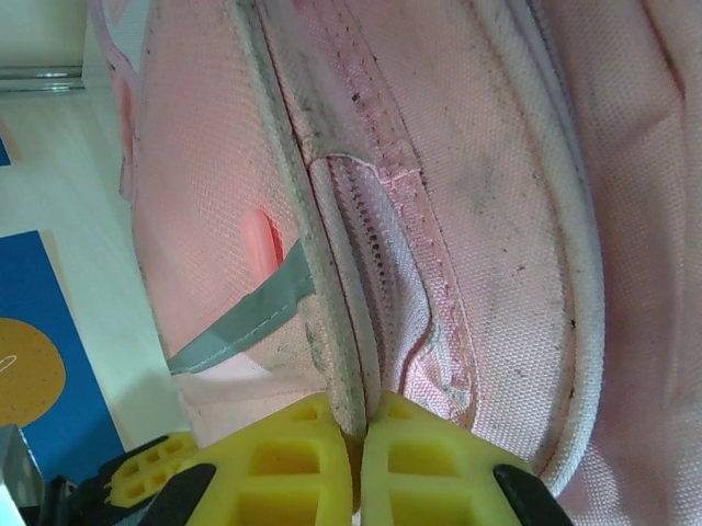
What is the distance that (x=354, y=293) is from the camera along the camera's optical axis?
3.06 inches

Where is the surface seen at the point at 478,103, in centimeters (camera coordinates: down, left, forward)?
(-3.3, -2.8, 9.0)

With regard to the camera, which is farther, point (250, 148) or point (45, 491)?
point (45, 491)

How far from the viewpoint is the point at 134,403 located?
0.673 metres

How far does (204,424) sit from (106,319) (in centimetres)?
56.3

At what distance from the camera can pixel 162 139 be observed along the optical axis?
0.150 m

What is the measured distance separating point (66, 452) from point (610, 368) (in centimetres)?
73.8

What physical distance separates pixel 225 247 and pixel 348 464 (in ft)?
0.248

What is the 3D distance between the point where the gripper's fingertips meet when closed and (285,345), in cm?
2.5

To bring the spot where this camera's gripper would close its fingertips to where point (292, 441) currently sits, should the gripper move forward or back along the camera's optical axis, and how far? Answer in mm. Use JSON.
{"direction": "back", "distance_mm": 22}

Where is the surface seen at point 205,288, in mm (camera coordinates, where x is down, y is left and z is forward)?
(10, 49, 149)

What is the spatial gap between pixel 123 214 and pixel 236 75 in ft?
2.398

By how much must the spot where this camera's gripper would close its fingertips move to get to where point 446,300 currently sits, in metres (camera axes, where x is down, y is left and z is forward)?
(-0.025, -0.022, 0.009)

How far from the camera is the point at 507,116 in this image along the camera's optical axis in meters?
0.088

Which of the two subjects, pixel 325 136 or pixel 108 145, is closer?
pixel 325 136

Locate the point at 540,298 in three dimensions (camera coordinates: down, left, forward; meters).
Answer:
(0.008, -0.041, 0.092)

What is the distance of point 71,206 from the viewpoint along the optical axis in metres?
0.686

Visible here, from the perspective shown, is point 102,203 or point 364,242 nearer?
point 364,242

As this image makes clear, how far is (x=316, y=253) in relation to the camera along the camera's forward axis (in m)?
0.077

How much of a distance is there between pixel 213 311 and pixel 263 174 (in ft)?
0.244

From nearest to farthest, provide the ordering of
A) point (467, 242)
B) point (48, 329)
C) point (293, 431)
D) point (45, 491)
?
point (293, 431)
point (467, 242)
point (45, 491)
point (48, 329)

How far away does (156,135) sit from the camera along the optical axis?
0.155m

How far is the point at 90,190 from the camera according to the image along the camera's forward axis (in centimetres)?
70.6

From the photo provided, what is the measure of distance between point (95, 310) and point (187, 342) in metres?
0.585

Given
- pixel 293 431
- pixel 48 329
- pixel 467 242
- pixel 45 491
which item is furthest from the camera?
pixel 48 329

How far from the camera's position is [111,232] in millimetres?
708

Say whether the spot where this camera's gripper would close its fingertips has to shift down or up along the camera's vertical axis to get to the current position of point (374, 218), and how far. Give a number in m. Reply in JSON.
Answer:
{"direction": "up", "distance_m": 0.042}
